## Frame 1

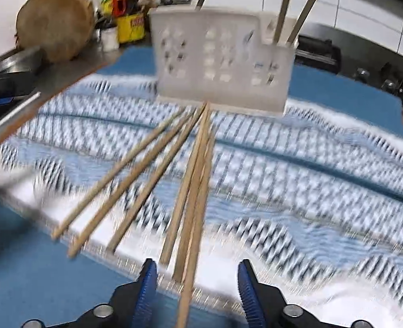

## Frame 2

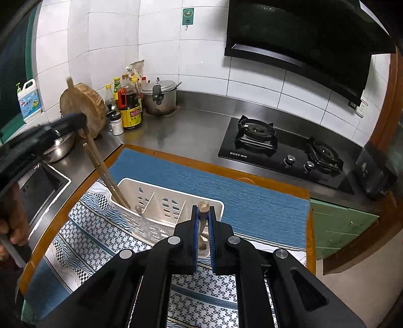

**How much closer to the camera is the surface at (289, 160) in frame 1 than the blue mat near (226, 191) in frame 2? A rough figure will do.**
18 centimeters

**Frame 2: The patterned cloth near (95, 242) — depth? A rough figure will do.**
30 centimeters

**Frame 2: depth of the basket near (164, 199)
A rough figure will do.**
28 centimeters

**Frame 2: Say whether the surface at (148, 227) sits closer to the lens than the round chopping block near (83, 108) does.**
yep

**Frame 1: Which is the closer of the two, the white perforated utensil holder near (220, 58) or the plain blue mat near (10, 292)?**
the plain blue mat

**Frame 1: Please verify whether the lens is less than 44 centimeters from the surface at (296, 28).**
yep

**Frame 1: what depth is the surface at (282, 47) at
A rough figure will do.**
27 centimeters

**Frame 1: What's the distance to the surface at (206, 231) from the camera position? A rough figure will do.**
19 centimeters

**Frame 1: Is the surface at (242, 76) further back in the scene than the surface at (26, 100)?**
nope

